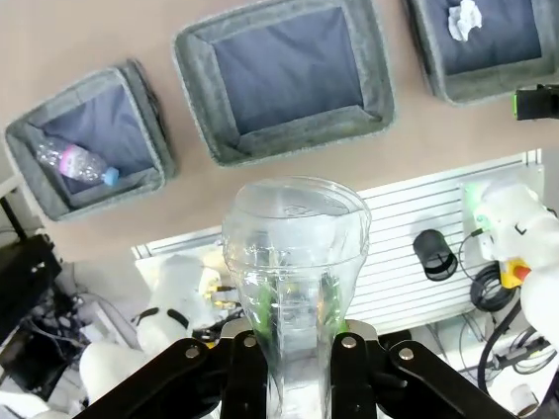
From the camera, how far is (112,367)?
557 mm

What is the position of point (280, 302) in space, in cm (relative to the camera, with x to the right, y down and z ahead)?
(0.0, 2.8, 10.5)

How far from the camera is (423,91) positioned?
532 millimetres

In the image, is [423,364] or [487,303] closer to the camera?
[423,364]

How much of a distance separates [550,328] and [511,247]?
26.5 centimetres

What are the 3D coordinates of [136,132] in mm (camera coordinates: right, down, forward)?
(-250, -134, 585)

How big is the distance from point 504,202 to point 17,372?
2.836 metres

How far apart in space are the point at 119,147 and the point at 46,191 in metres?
0.178

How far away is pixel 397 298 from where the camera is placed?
0.911 meters

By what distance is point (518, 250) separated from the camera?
61.5cm

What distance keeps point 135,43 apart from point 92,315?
6.636 ft

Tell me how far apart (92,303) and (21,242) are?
0.591 metres

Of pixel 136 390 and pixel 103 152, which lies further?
pixel 103 152

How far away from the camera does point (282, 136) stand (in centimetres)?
57.5

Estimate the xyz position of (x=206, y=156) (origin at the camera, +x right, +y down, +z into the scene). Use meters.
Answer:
(-0.126, -0.091, 0.607)

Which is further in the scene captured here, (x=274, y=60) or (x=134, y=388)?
(x=274, y=60)

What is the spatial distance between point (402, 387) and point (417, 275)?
85.0cm

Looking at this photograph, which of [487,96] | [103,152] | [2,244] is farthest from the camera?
[2,244]

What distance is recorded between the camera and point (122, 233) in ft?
2.268

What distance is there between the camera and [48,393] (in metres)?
1.948

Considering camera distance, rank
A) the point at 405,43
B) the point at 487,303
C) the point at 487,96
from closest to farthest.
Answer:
1. the point at 487,96
2. the point at 405,43
3. the point at 487,303

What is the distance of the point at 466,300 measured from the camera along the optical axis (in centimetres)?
90.6

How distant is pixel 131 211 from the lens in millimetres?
665
